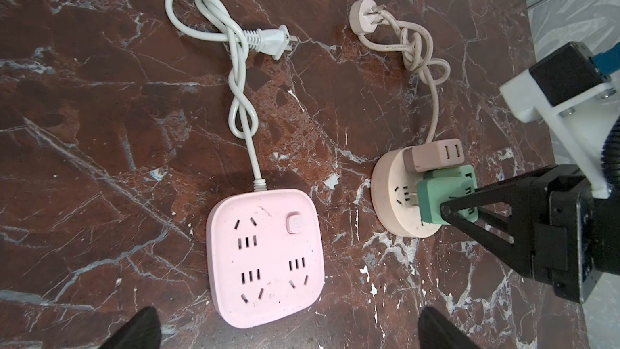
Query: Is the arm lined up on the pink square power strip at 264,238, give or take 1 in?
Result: No.
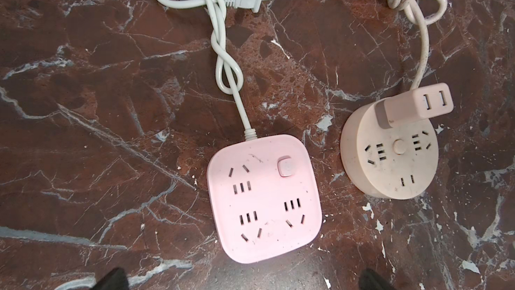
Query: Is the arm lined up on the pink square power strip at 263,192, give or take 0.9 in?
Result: No.
